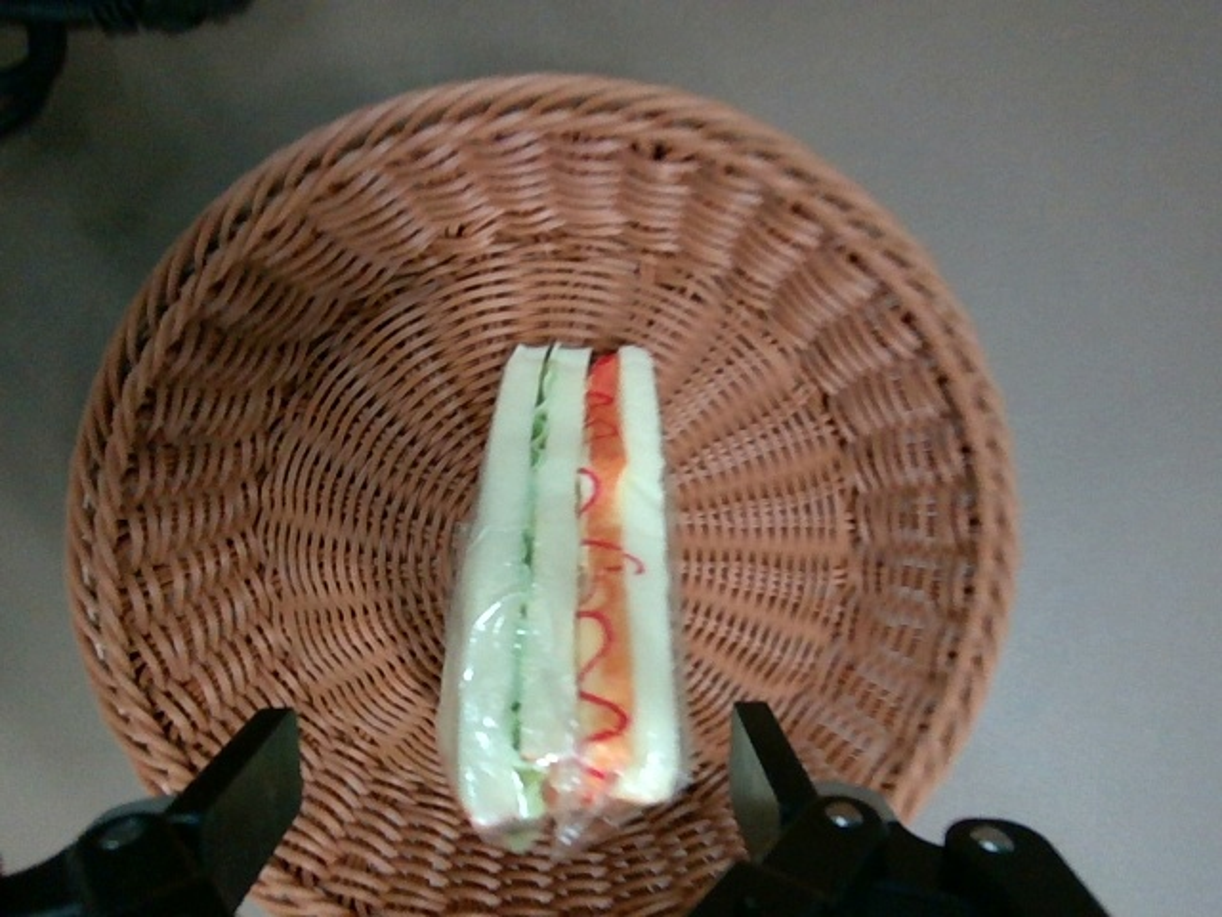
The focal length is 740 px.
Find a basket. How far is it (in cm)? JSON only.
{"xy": [287, 425], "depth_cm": 26.1}
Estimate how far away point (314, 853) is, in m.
0.25
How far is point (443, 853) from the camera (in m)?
0.27
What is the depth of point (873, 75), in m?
0.26
